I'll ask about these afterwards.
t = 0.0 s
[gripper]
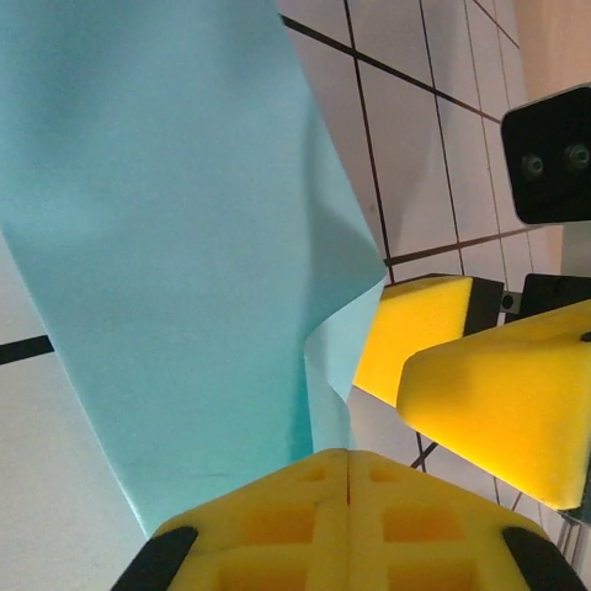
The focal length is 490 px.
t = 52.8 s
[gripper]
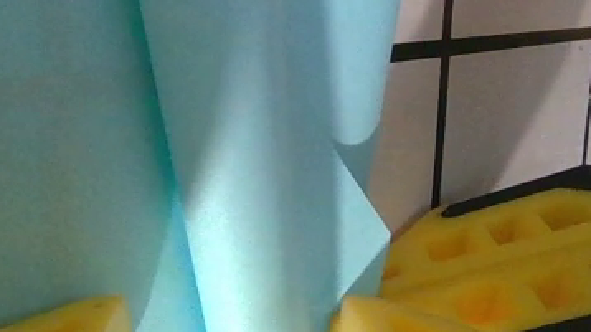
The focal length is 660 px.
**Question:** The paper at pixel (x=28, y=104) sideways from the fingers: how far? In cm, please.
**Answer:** left 2.6

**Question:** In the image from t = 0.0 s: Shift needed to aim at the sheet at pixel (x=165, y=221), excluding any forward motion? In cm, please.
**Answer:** left 4.8, up 3.2

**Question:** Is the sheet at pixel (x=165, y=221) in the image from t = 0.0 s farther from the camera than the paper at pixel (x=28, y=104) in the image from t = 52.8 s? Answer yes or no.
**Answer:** yes

